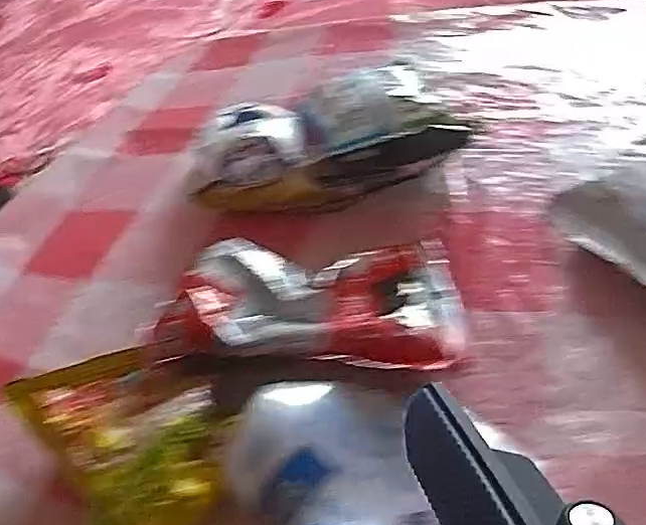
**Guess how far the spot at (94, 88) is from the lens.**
783 millimetres

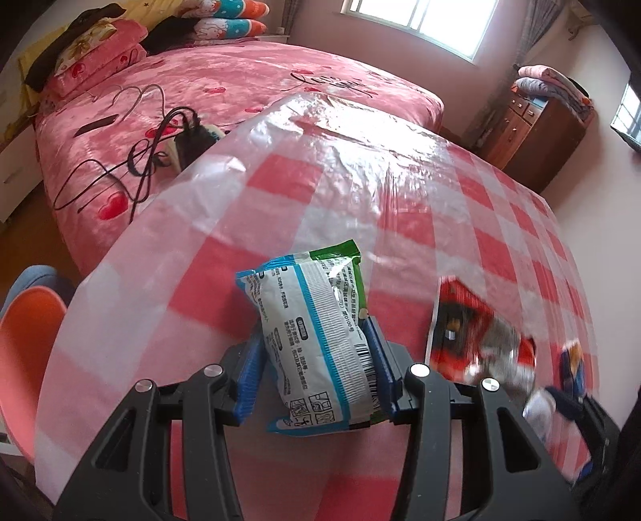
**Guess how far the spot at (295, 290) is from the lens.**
108 millimetres

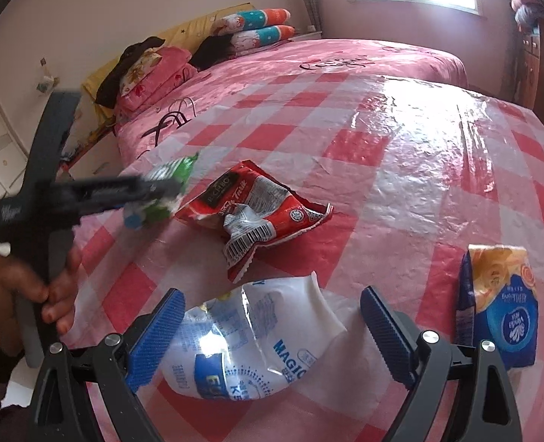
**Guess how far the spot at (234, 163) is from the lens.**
238 millimetres

